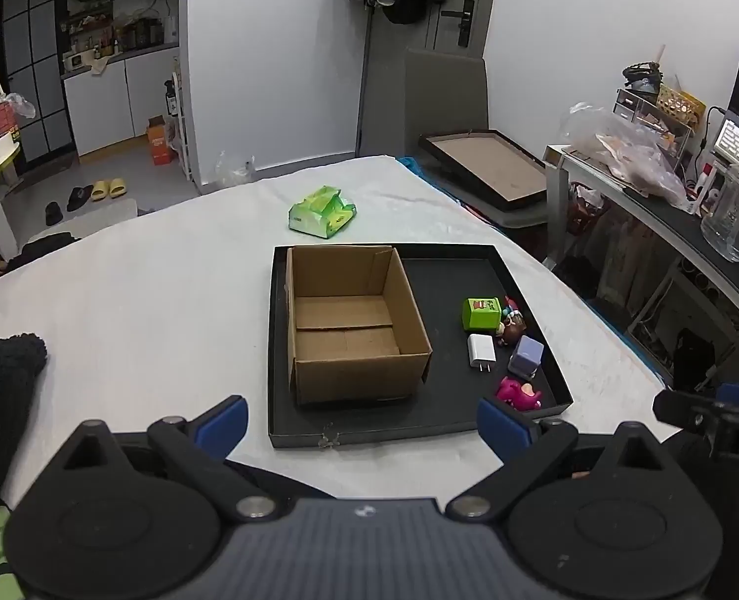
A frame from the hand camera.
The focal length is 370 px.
**Question:** If I'm looking through this camera, how far away is pixel x=635, y=211? Roughly is fine. Don't use digits.
**Answer:** five hundred eight millimetres

**Question:** How far does pixel x=403, y=380 sit from pixel x=570, y=320? Roughly is fine. Don't use digits.
**Answer:** three hundred fifty-eight millimetres

**Question:** how far between pixel x=484, y=340 and pixel x=449, y=374
Roughly is fine. Don't use digits.
**Answer:** seventy-three millimetres

**Question:** Estimate the real-world distance between pixel x=52, y=306 and pixel x=112, y=376. Roughly is fine. Don't use digits.
**Answer:** two hundred fifty millimetres

**Question:** Are the camera and pixel x=570, y=320 less than 790 millimetres apart?
**Answer:** yes

**Question:** What's the distance from my viewpoint to pixel x=484, y=340? Roughly is fine. Don't use digits.
**Answer:** four hundred ninety-eight millimetres

